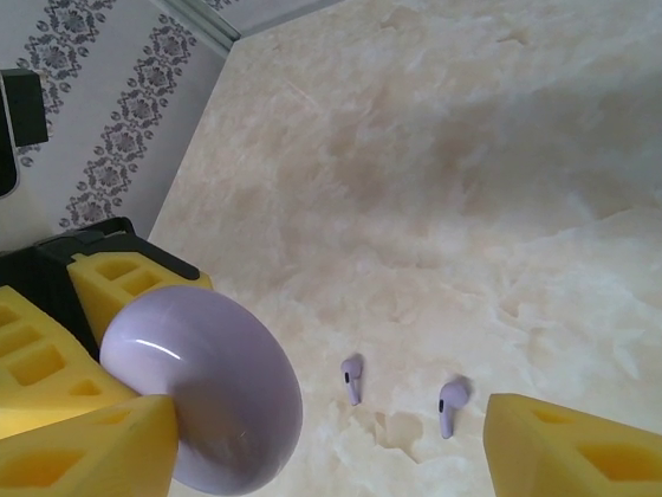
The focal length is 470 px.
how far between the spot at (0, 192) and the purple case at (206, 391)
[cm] 9.9 cm
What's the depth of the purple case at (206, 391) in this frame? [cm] 8.9 cm
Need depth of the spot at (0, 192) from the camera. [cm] 13.7 cm
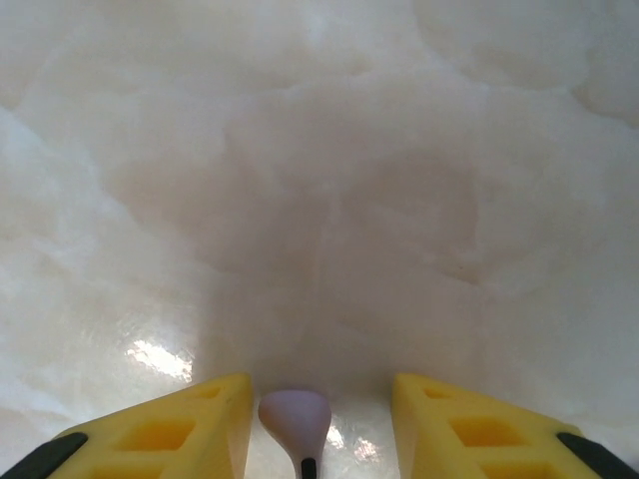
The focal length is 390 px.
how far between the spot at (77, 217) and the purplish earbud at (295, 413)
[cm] 6.7 cm
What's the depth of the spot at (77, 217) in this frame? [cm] 8.9 cm
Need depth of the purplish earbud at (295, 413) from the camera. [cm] 8.8 cm
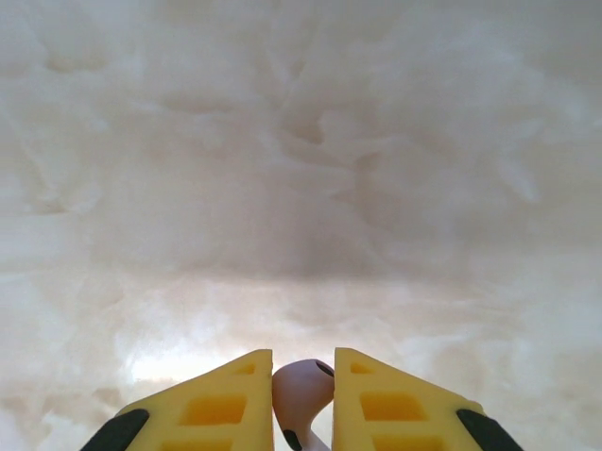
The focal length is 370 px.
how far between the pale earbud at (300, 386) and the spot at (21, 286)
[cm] 10.3 cm
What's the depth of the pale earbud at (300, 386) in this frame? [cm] 9.0 cm
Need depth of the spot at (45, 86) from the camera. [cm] 11.4 cm
